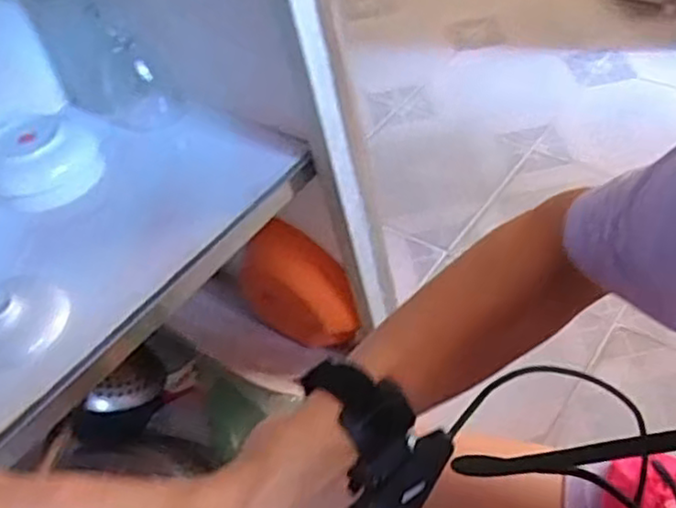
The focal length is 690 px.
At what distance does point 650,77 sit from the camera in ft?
4.837

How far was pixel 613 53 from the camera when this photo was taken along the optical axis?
153.8 cm

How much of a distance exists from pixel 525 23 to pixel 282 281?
1241mm

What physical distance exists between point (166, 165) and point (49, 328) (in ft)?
0.758

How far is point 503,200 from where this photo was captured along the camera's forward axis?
1.286 m

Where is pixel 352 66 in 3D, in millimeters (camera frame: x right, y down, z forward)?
(40, -412, 1595)

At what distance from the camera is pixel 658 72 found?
1479 mm

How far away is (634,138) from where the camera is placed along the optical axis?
134.3 cm

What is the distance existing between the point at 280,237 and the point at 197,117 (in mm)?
168

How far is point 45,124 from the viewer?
2.479 feet

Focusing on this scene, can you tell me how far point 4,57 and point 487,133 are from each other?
0.866 m

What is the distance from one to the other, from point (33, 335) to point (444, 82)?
3.771ft

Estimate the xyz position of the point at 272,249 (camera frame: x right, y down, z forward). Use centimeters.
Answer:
(-7.7, -0.4, 89.4)

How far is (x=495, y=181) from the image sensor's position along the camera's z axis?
1.406 m

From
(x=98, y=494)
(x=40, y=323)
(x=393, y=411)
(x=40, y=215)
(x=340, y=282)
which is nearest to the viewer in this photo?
(x=98, y=494)

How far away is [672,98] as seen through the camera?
1.422 m

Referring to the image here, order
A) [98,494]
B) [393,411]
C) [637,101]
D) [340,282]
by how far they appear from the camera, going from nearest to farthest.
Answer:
[98,494], [393,411], [340,282], [637,101]

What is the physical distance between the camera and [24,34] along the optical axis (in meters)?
0.836

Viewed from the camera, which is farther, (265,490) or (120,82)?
(120,82)

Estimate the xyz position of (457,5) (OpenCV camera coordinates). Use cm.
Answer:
(32.4, -65.4, 187.3)

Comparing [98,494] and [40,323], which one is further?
[40,323]

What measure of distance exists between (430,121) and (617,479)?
1161 millimetres

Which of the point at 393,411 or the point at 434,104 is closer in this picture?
the point at 393,411
